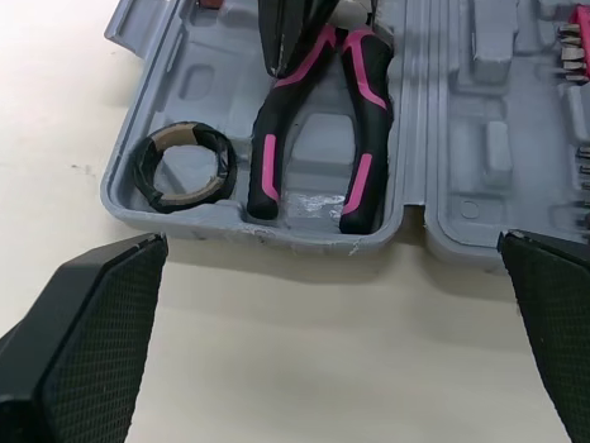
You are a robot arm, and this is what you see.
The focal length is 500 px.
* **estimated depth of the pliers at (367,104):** 8 inches.
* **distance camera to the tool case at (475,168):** 8 inches.
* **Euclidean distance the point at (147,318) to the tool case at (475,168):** 6 inches.
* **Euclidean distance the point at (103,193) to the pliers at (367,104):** 5 inches.
